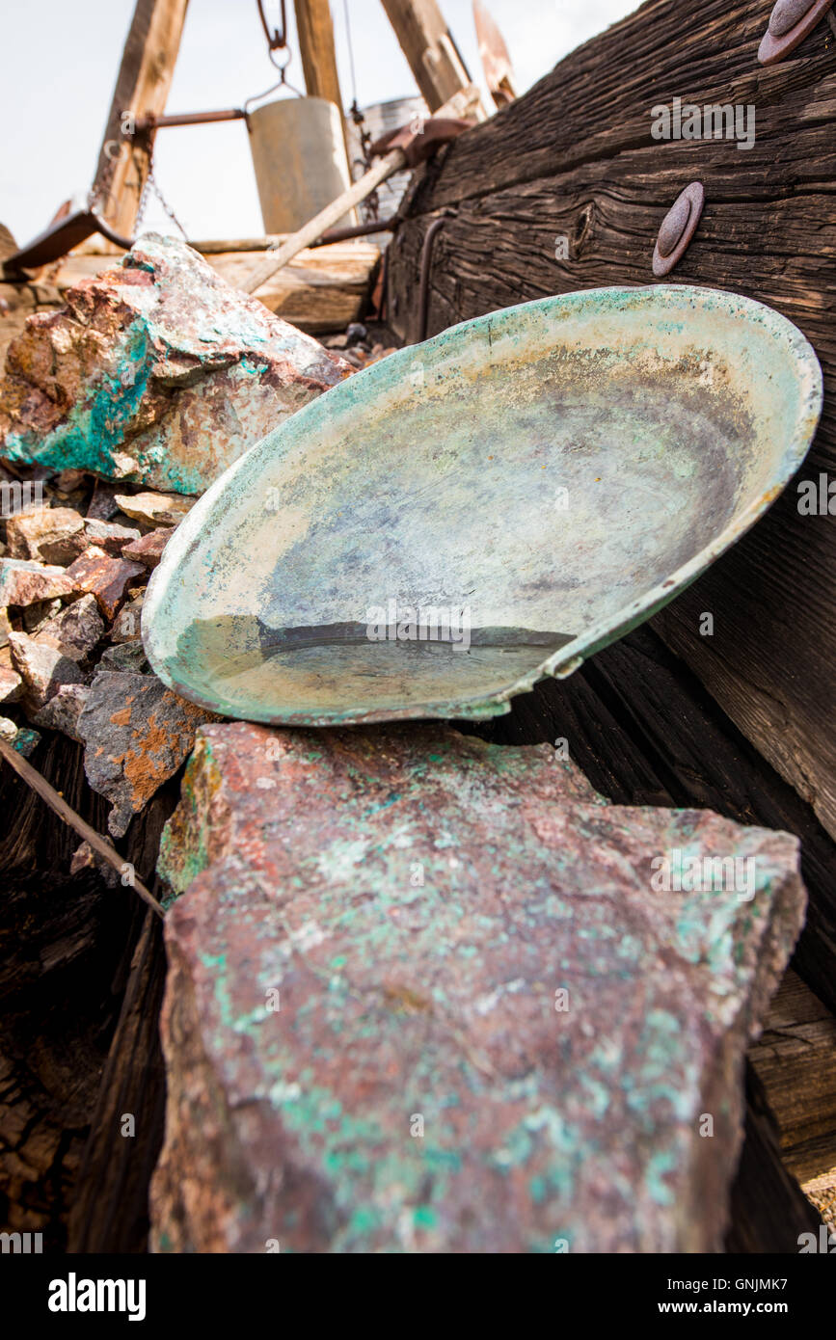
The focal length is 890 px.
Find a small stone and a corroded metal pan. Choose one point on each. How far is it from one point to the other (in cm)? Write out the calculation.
Small stone: at (134, 739), depth: about 50.1 cm
Corroded metal pan: at (485, 505), depth: about 50.9 cm
Difference across the image: about 24.0 cm
Depth difference = 50.9 - 50.1 = 0.8 cm
Total distance = sqrt(difference across the image^2 + depth difference^2) = sqrt(24.0^2 + 0.8^2) = 24.0 cm
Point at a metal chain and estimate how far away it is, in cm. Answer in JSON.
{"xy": [160, 198], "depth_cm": 124.9}
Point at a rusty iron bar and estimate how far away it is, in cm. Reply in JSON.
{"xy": [426, 275], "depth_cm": 95.7}
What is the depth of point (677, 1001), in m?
0.301
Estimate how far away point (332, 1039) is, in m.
0.298
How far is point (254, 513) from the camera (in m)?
0.511
